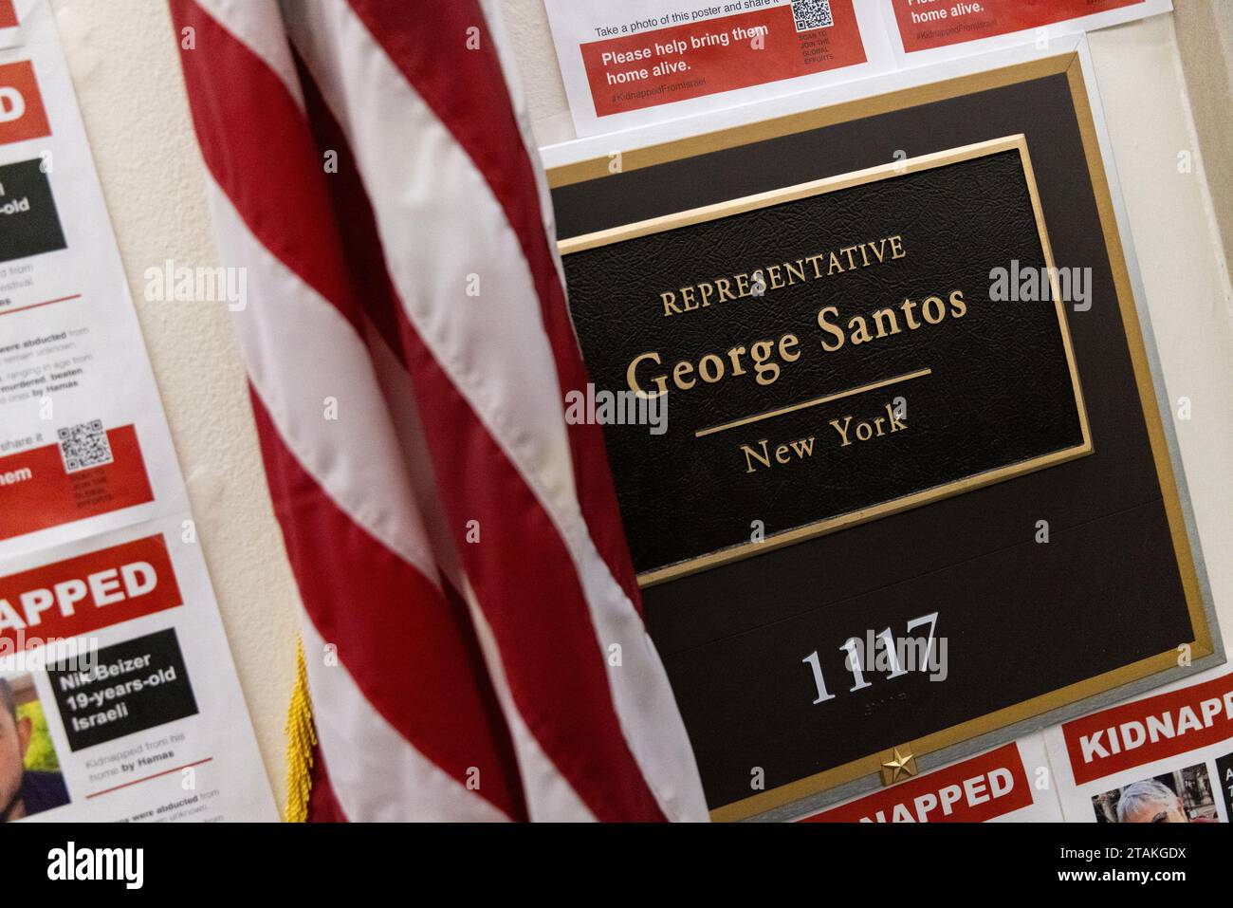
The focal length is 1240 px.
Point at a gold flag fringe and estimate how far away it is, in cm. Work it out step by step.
Pixel: (300, 744)
Edges: (297, 822), (301, 641)
Size in the image = sqrt((301 - 297)**2 + (822 - 641)**2) = 181 px
Real size ~ 7.9 cm
Depth = focal length * real size / size in the image = 1240 * 7.9 / 181 = 54.1 cm
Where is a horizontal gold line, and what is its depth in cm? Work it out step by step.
Pixel: (813, 401)
Edges: (694, 435), (931, 369)
Size in the image = sqrt((931 - 694)**2 + (435 - 369)**2) = 246 px
Real size ~ 12.6 cm
Depth = focal length * real size / size in the image = 1240 * 12.6 / 246 = 63.5 cm
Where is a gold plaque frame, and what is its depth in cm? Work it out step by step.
Pixel: (1133, 347)
Edges: (892, 94), (1040, 711)
Size in the image = sqrt((1040 - 892)**2 + (711 - 94)**2) = 635 px
Real size ~ 33.7 cm
Depth = focal length * real size / size in the image = 1240 * 33.7 / 635 = 65.8 cm
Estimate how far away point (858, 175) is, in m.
0.64
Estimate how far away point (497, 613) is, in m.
0.48
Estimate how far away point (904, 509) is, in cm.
64.4
